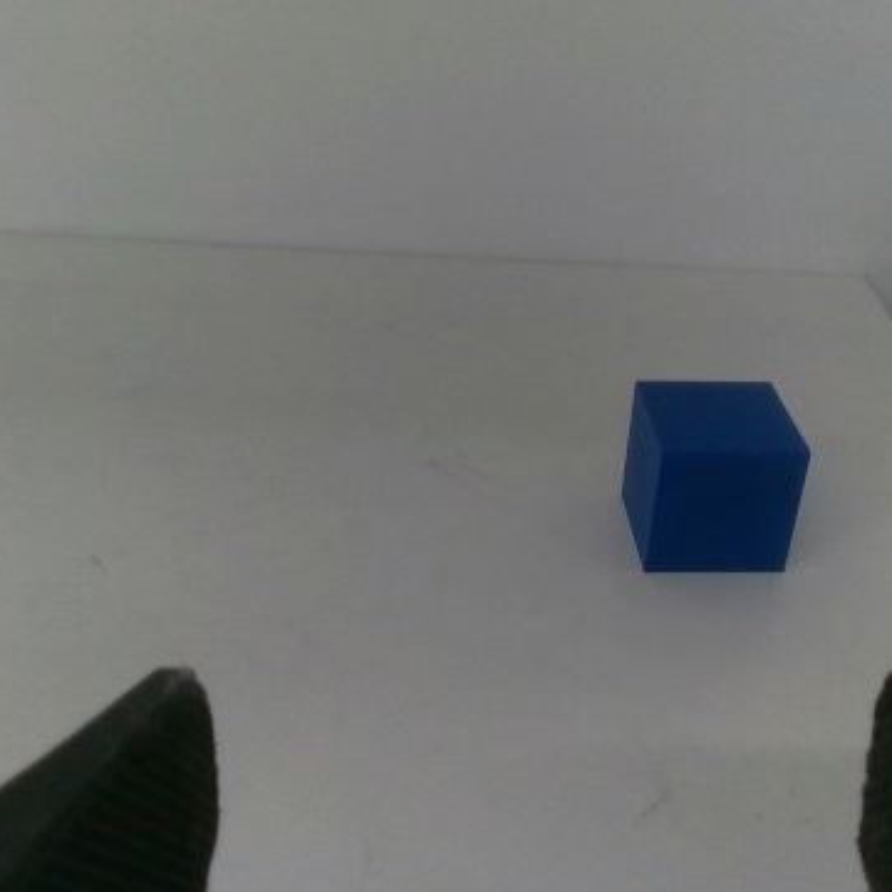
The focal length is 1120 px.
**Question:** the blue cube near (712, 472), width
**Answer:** Approximately 66 mm.

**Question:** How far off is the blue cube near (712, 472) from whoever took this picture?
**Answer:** Approximately 380 mm.

